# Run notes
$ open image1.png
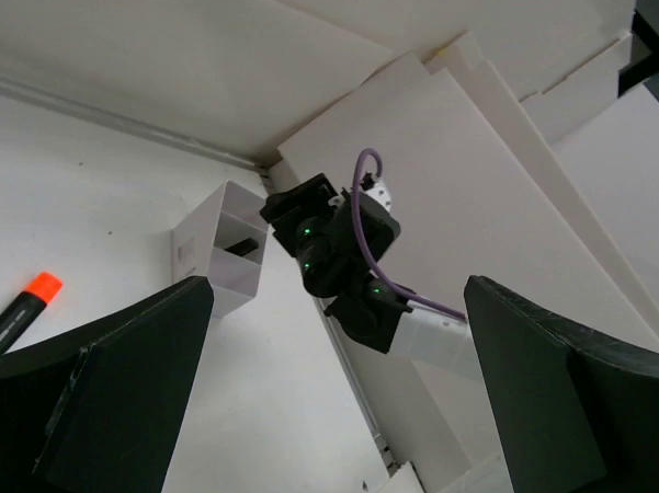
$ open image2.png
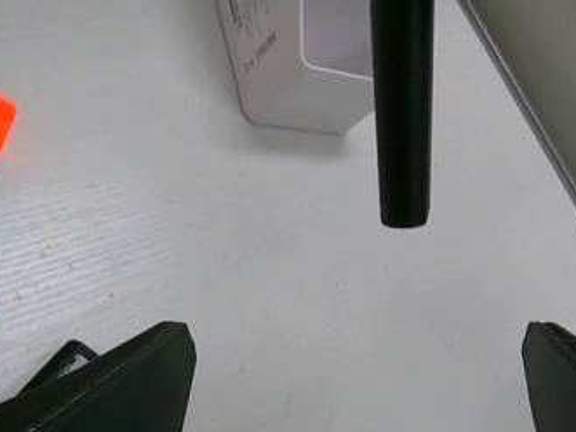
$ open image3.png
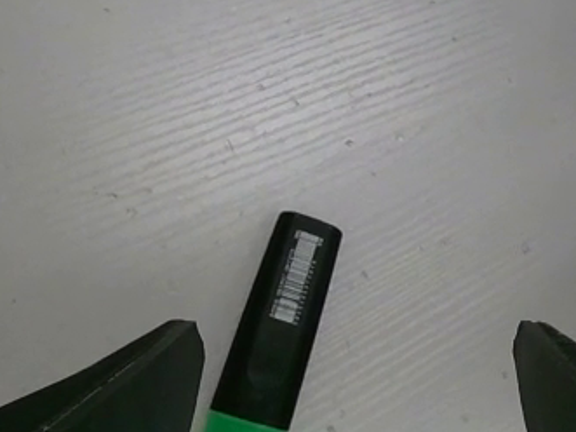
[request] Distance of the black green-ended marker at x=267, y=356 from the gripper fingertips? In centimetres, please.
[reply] approx. 8.6 centimeters
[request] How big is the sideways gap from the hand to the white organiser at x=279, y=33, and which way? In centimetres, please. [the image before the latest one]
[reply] left: 5.7 centimeters
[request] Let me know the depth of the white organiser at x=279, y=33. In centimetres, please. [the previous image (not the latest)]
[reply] approx. 42.4 centimeters
